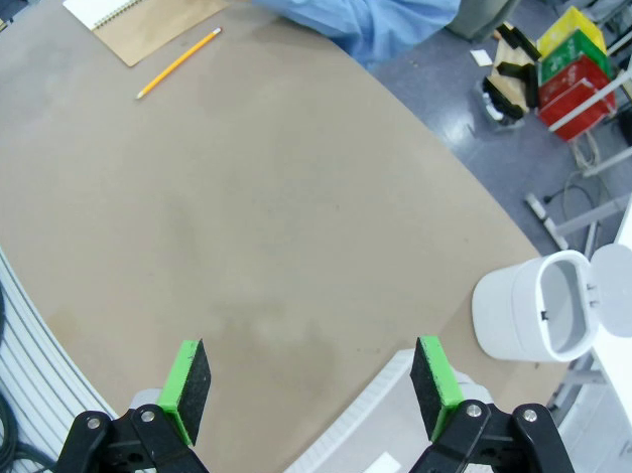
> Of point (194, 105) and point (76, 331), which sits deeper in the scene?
point (194, 105)
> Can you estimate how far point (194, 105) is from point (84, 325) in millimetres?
331 mm
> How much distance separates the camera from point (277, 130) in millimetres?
491 mm
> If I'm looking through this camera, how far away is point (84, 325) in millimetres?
381 mm
